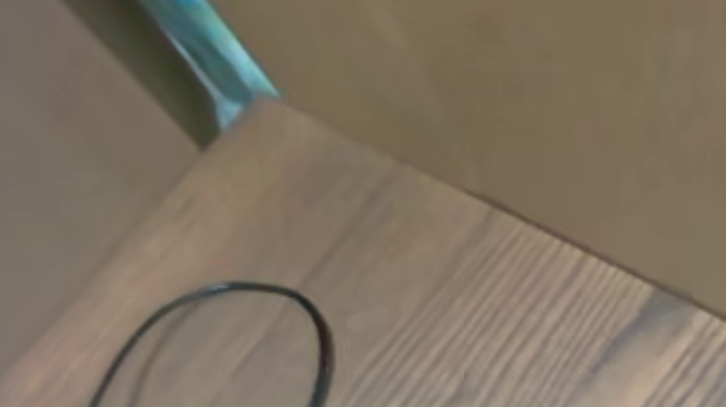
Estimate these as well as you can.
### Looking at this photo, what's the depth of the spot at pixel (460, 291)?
47.8 centimetres.

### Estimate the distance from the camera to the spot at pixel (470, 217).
50.5 centimetres.

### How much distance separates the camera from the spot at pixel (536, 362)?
43.1 centimetres.

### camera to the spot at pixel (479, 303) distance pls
46.7 centimetres.

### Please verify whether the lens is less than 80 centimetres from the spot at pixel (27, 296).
Yes.

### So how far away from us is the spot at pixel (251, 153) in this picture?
62.4 centimetres.

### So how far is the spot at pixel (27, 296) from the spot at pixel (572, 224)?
40.3 centimetres.

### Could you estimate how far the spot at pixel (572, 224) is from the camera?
43.7 centimetres.

